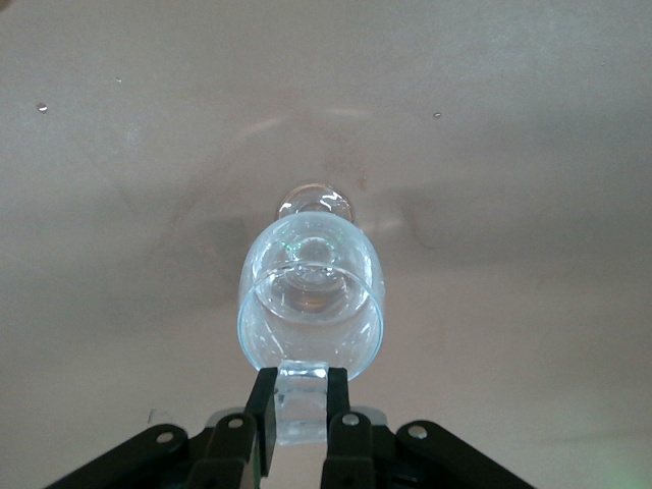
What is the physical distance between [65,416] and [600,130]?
597 millimetres

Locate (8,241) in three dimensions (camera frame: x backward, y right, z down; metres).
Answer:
(-0.361, -0.296, -0.004)

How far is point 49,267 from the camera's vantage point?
369 millimetres

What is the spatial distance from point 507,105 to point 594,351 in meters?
0.27

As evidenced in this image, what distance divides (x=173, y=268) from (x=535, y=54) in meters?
0.37

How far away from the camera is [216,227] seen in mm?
360

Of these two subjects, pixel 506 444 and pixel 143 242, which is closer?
pixel 143 242

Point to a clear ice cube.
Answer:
(302,406)

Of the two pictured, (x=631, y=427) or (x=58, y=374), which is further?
(x=631, y=427)

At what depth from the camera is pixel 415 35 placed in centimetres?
31.6

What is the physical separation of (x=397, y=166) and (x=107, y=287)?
29.6 centimetres

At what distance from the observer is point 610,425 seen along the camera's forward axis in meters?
0.43

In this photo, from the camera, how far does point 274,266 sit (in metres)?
0.18

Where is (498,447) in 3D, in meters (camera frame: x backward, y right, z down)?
(-0.444, 0.193, 0.229)

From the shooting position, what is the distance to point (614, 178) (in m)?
0.35

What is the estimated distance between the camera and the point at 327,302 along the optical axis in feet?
0.62

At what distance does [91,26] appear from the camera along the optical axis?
1.017ft
